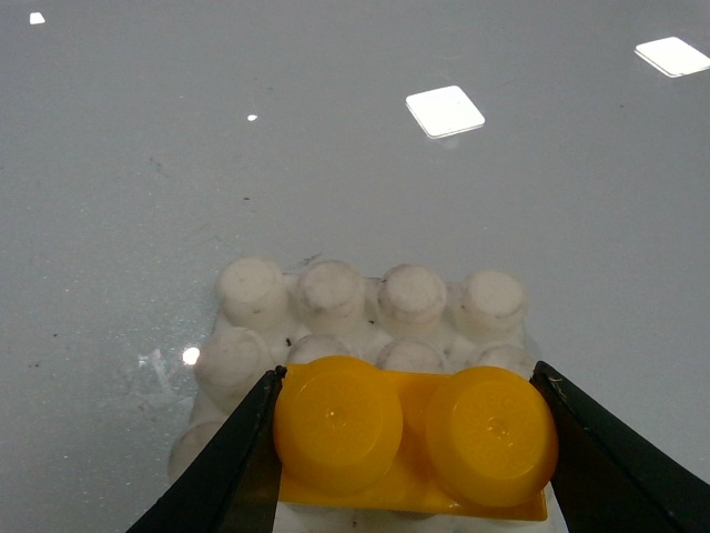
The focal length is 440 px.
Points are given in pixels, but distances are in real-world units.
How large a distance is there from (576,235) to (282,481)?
0.195 m

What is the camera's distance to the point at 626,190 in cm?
24.2

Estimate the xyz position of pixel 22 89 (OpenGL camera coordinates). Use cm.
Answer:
(-21.6, 11.9, -28.5)

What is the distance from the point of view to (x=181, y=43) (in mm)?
318

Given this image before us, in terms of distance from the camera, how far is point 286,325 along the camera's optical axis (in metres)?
0.167

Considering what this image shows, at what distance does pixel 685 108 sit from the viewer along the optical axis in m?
0.284

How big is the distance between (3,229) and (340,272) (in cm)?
18.0

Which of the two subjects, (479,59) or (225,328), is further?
(479,59)

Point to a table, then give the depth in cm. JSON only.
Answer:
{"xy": [223, 133], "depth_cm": 26.3}

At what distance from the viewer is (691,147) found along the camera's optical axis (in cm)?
26.4

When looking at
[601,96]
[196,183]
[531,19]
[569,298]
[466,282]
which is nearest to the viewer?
[466,282]

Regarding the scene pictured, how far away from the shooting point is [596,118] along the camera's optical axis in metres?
0.276

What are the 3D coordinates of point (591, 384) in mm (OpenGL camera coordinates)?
(97, -46, -181)

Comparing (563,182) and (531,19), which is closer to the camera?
(563,182)

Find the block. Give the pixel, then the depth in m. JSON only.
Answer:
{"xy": [413, 439], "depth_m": 0.094}

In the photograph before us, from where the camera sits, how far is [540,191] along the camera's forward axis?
0.786 ft

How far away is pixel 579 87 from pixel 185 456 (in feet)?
1.034

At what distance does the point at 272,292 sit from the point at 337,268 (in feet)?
0.087

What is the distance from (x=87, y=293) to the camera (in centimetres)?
20.1
